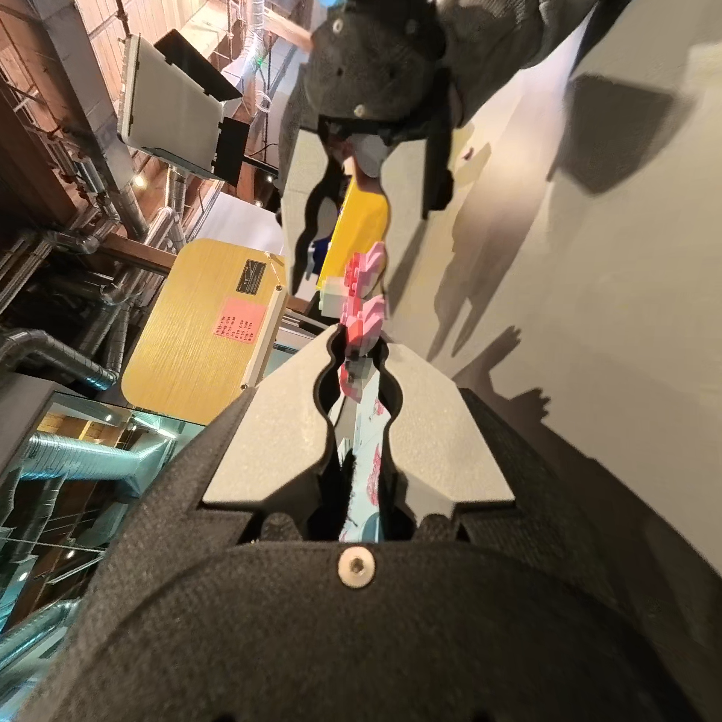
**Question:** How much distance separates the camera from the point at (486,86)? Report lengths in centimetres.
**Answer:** 20.2

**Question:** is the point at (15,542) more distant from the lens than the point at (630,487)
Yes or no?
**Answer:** Yes.

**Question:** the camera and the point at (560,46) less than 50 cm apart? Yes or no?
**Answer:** Yes.

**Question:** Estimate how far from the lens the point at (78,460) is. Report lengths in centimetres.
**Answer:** 362.5

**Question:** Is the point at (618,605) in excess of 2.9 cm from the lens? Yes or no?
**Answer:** Yes.

